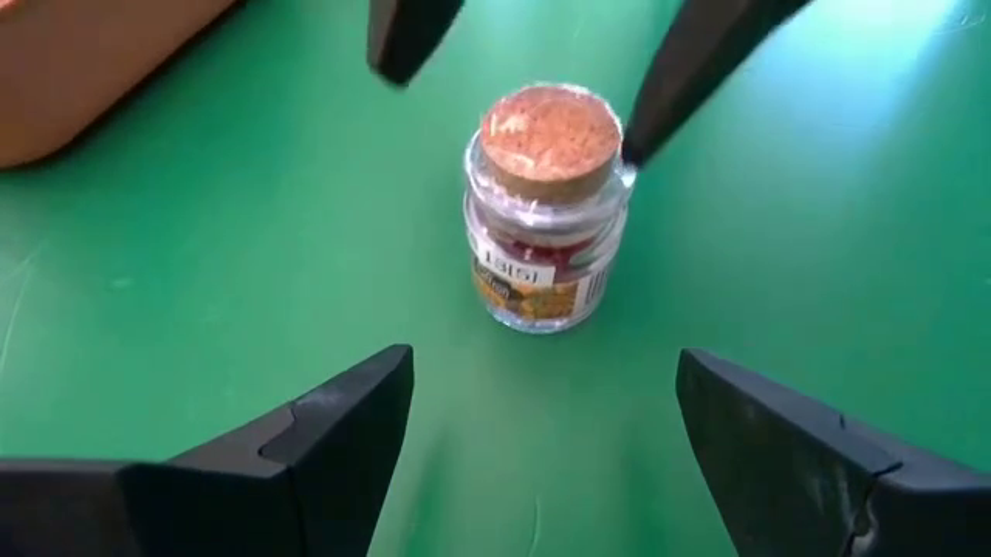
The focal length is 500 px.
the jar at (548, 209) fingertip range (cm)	3.5
